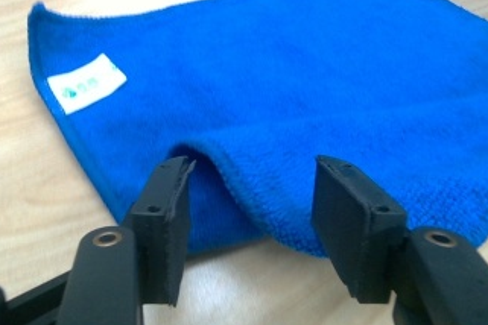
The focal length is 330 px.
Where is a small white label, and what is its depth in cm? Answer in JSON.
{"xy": [84, 84], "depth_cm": 16.6}
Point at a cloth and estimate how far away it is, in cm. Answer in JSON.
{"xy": [253, 202], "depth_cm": 10.7}
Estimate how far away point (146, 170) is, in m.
0.135
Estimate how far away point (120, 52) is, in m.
0.182
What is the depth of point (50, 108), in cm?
15.2
